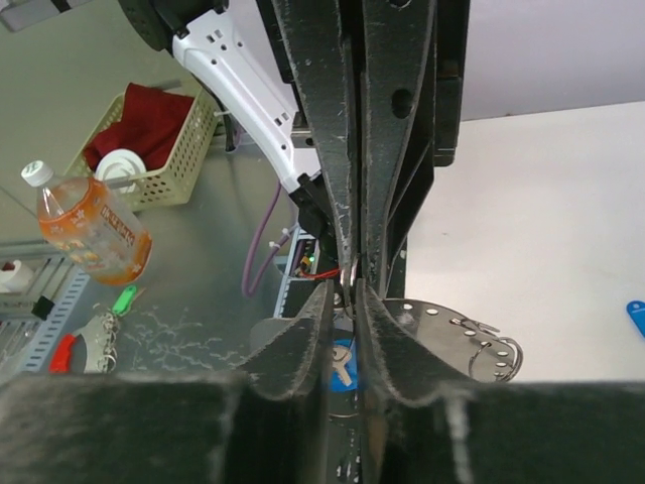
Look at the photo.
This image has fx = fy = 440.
Query: Which is further off, pixel <11, 164> or pixel <50, 274>?
Result: pixel <11, 164>
Query: If you measured straight from pixel <11, 164> to pixel <16, 312> with a ruler, what would you get?
Result: 84.1 cm
Query: Which of these two is further from the camera: pixel <584, 114>, pixel <5, 141>?
Result: pixel <5, 141>
Query: How far into the scene is pixel <305, 368>, counting from the camera?
Result: 7.8 cm
Query: Is the gap between the camera and pixel <16, 312> smaller than 100 cm? Yes or no?
Result: yes
